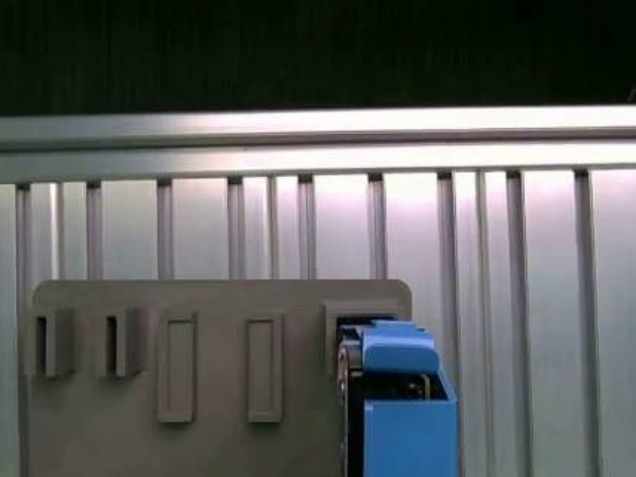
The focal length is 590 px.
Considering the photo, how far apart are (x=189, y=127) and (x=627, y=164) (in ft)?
0.83

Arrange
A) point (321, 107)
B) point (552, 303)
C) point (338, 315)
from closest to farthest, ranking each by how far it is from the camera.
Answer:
1. point (338, 315)
2. point (552, 303)
3. point (321, 107)

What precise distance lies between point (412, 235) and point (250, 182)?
96 millimetres

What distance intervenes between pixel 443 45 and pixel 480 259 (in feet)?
3.02

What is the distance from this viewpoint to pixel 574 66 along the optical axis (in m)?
1.15

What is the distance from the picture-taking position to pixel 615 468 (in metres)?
0.32

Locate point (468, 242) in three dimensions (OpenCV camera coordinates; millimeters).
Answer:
(86, 3, 332)

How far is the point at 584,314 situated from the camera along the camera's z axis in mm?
327

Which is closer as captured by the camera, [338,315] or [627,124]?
[338,315]

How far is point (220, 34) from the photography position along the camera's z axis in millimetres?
1158

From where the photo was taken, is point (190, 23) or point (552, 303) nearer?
point (552, 303)

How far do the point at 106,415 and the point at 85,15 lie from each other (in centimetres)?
104.8

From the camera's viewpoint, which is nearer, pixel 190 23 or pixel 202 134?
pixel 202 134

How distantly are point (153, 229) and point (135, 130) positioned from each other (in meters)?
0.06

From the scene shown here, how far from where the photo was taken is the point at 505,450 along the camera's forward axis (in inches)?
12.62

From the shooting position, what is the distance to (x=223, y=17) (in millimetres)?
1161

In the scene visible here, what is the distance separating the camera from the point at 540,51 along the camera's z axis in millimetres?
1151

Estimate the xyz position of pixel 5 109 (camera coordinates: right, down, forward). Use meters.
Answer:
(-0.592, -0.244, 1.158)

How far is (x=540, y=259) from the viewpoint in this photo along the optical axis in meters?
0.33

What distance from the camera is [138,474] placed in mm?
316

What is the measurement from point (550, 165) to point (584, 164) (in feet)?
0.07

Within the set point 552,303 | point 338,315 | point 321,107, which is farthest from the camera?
point 321,107

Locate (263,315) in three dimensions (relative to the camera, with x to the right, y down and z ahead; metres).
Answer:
(-0.029, 0.041, 0.314)
